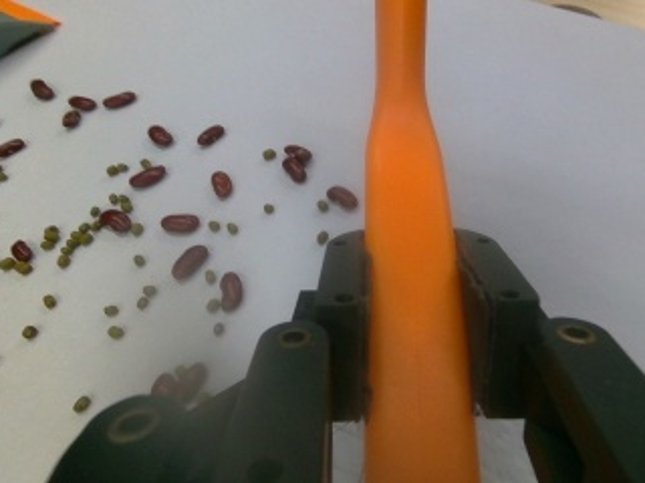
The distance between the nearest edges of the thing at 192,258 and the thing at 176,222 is 1.1 cm.
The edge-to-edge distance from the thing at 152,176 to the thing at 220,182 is 2.5 cm.
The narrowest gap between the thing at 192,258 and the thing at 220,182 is 2.7 cm.
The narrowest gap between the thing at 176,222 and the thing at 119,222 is 1.5 cm.
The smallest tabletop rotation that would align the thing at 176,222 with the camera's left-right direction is 2 degrees.
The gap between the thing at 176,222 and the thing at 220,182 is 1.4 cm.
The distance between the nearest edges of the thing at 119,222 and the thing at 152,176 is 1.6 cm.
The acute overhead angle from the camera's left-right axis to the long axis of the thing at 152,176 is 28 degrees.
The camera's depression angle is 57 degrees.
